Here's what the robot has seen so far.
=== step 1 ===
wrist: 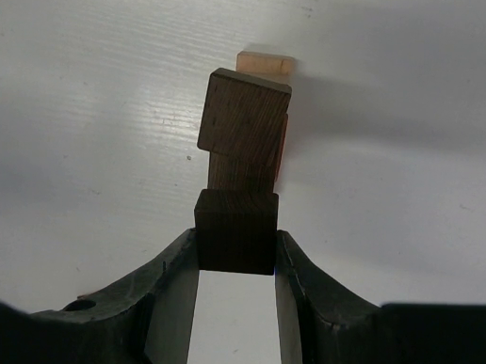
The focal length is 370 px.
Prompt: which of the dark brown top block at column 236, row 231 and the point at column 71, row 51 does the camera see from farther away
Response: the point at column 71, row 51

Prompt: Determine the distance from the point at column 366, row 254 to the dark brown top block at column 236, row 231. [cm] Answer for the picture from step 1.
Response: about 15.5 centimeters

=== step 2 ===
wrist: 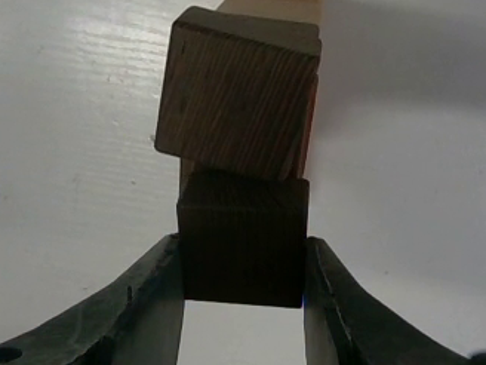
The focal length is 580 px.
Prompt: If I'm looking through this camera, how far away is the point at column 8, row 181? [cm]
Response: about 24.9 centimeters

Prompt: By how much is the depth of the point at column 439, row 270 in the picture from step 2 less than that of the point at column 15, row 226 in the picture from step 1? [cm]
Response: 5.0 centimeters

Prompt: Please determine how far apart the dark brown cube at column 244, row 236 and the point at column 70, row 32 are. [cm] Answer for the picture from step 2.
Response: about 11.9 centimeters

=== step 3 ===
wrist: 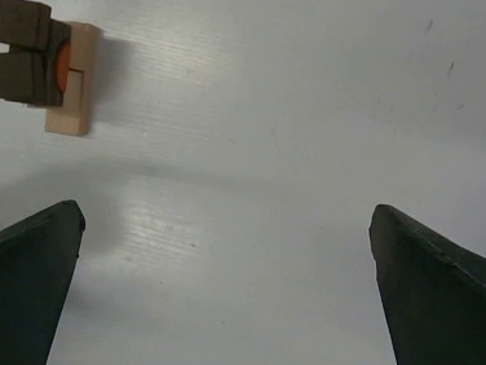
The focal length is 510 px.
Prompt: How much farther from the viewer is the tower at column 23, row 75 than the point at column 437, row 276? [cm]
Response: about 22.7 centimeters

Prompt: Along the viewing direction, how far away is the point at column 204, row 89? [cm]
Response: about 40.1 centimeters

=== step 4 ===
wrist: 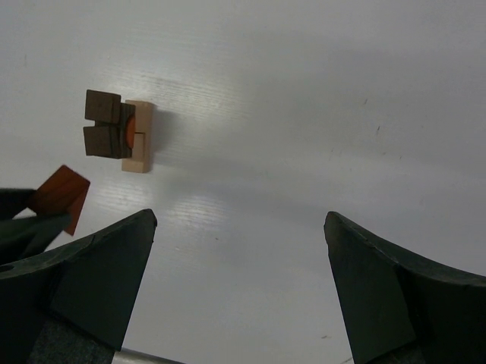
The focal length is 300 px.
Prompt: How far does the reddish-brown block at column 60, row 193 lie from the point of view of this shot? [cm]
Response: about 23.1 centimeters

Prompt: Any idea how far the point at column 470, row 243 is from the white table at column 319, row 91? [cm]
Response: about 26.1 centimeters

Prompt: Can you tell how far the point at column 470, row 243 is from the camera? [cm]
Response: about 36.0 centimeters

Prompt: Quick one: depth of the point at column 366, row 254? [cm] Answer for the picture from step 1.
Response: about 25.7 centimeters

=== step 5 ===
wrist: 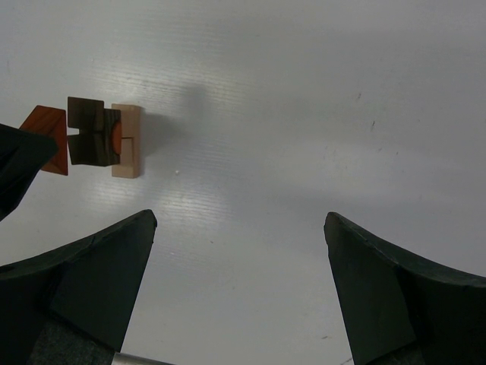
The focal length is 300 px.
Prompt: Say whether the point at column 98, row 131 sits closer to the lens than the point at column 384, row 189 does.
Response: yes

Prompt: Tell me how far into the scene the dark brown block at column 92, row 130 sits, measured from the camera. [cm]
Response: about 28.9 centimeters

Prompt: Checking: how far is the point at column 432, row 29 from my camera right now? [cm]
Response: about 31.8 centimeters

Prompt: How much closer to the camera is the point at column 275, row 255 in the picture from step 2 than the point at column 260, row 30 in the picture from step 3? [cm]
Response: 25.4 centimeters

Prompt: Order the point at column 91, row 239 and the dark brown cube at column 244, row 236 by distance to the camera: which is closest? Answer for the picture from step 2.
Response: the dark brown cube at column 244, row 236

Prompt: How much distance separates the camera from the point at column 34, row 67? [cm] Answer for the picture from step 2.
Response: about 22.1 centimeters

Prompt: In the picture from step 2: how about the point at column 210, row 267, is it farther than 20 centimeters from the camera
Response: no

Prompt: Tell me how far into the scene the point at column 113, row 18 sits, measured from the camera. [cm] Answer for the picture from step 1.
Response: about 21.5 centimeters

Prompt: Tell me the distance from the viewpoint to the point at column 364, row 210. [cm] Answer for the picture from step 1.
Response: about 24.4 centimeters

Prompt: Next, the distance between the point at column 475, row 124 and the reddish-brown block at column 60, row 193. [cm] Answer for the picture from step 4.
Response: about 43.0 centimeters

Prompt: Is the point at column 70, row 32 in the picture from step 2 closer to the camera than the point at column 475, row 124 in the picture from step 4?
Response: yes

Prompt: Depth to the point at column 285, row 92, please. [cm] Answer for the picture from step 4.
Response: about 36.0 centimeters

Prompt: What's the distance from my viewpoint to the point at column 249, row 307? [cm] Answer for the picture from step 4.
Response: about 40.2 centimeters

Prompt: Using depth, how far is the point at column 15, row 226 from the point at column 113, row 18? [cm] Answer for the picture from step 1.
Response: about 18.1 centimeters

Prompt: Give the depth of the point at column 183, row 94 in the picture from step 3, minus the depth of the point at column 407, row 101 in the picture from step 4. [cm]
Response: 5.7 centimeters

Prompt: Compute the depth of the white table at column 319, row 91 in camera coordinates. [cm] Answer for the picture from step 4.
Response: about 35.5 centimeters

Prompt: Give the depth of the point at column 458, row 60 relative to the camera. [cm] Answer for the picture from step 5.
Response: about 32.1 centimeters

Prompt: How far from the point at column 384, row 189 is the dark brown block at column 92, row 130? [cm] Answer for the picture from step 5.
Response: about 32.3 centimeters

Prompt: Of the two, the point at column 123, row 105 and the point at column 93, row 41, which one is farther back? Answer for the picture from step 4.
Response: the point at column 93, row 41

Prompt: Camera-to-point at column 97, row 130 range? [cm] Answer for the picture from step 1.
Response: about 24.5 centimeters

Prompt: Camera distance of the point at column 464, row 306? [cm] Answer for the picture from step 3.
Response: about 8.8 centimeters

